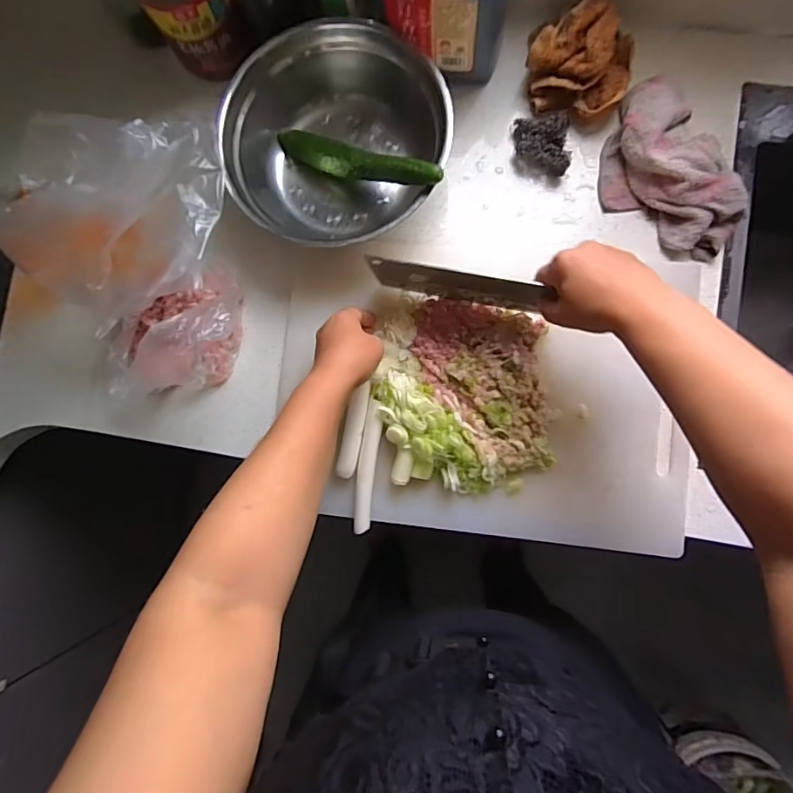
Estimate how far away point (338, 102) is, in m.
0.492
